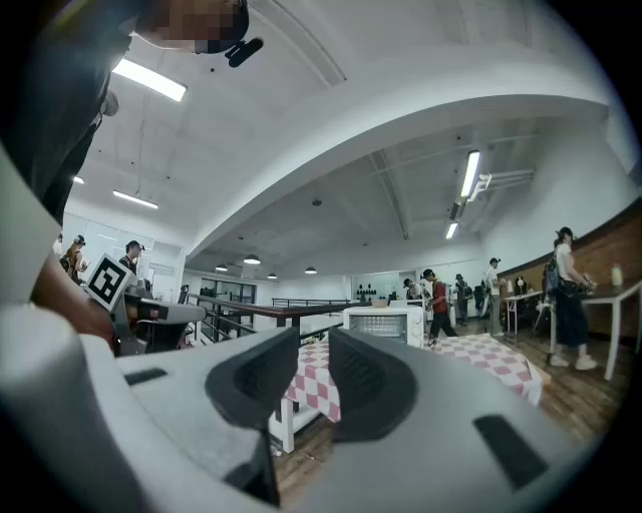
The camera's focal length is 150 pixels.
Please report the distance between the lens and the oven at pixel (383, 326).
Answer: Approximately 93.4 cm.
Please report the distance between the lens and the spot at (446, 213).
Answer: Approximately 381.3 cm.
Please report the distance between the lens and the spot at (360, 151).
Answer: Approximately 103.2 cm.
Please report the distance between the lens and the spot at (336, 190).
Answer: Approximately 341.3 cm.
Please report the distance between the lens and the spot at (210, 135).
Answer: Approximately 185.1 cm.
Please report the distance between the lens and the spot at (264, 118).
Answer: Approximately 172.5 cm.
